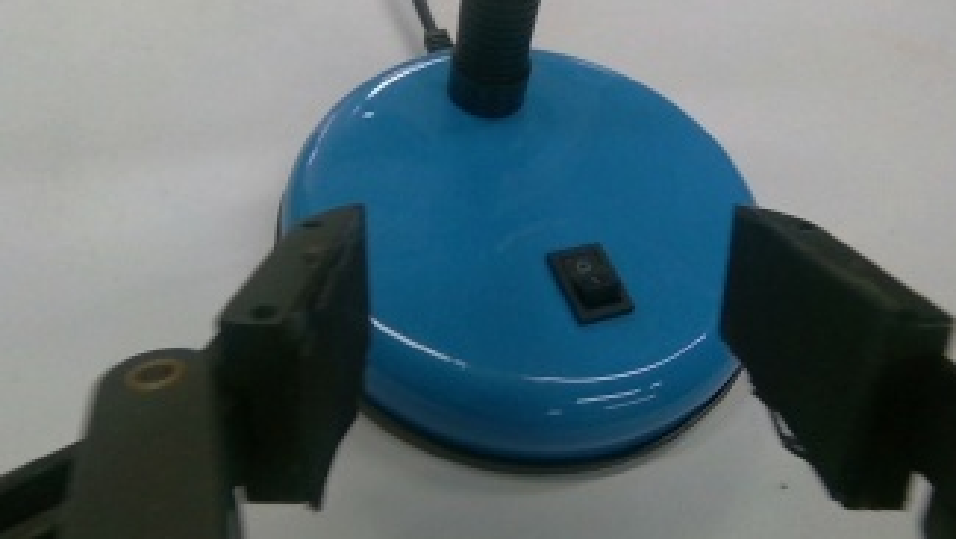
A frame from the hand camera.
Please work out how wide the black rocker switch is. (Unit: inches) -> 0.6
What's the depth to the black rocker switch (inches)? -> 6.1
